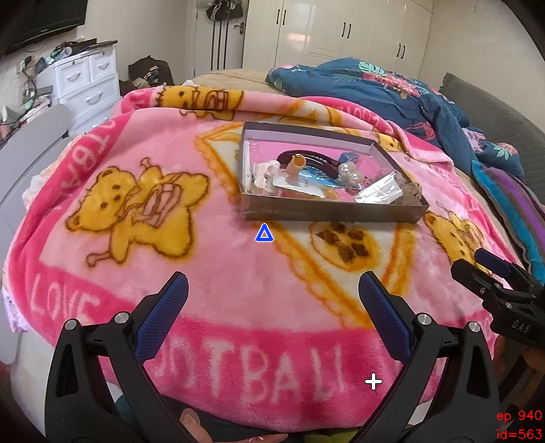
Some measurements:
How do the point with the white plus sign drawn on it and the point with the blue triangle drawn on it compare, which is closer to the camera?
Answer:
point with the white plus sign drawn on it
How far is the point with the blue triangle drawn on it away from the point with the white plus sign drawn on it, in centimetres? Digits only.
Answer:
20.3
